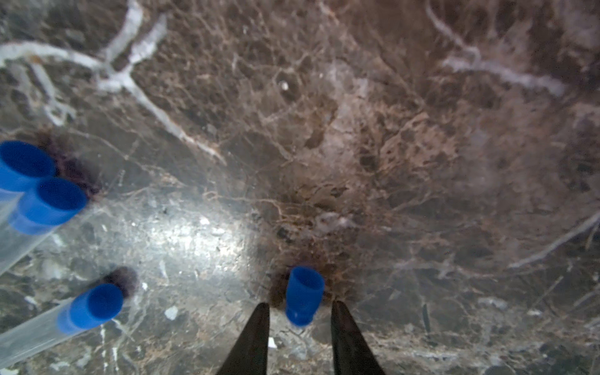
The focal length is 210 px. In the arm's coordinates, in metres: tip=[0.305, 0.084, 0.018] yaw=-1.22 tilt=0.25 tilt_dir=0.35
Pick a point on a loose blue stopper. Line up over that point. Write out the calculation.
Loose blue stopper: pixel (305, 294)
Spot straight below the gripper: (298, 312)
Gap right in the image ≈ 0.002 m
Gap up in the image ≈ 0.015 m
Image right, in the arm's axes = (cos(yaw), sin(yaw)) = (cos(-1.22), sin(-1.22)) = (0.344, -0.939)
Image up, in the arm's axes = (-sin(yaw), cos(yaw)) = (0.939, 0.344)
Move = gap right · image right + gap up · image up = 0.002 · (0.344, -0.939) + 0.015 · (0.939, 0.344) = (0.015, 0.003) m
Goal = tip + move = (0.305, 0.084) + (0.015, 0.003) = (0.320, 0.087) m
Distance to move = √(0.015² + 0.003²) = 0.015 m
Lined up already (within 0.02 m)? 0.015 < 0.02, so yes
